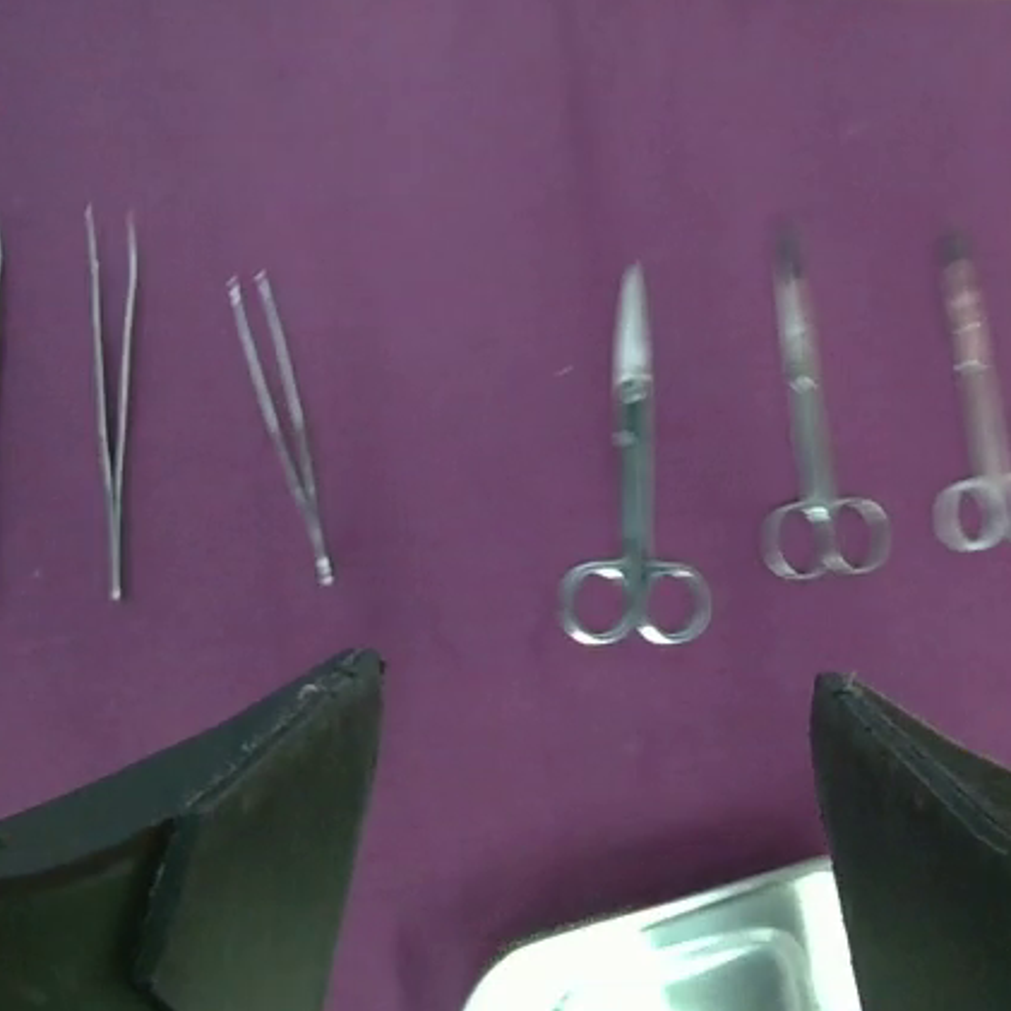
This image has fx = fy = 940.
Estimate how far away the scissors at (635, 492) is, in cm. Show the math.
Real span ≈ 13.2 cm
Opposite edges: (635, 265), (635, 630)
Apparent span = 630 - 265 = 365 px
Depth = focal length * real span / apparent span = 940 * 13.2 / 365 = 34.0 cm
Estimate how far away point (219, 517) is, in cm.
29.4
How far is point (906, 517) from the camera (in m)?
0.36
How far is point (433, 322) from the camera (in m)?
0.32
